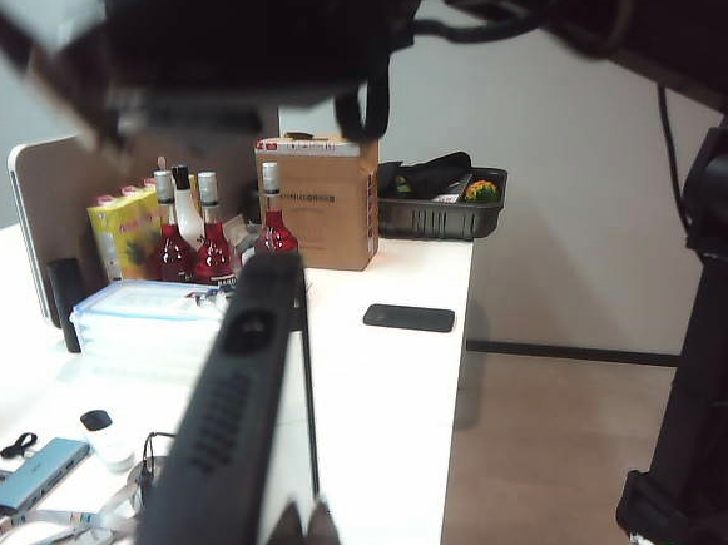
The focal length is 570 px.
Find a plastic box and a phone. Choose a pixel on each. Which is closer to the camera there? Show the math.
Plastic box: pixel (406, 218), depth ≈ 147.8 cm
Phone: pixel (392, 316), depth ≈ 105.3 cm
Compare the depths: 105.3 < 147.8
Closer to the camera: phone
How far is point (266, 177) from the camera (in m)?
1.064
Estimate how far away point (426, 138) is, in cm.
209.4
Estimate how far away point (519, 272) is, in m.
2.209
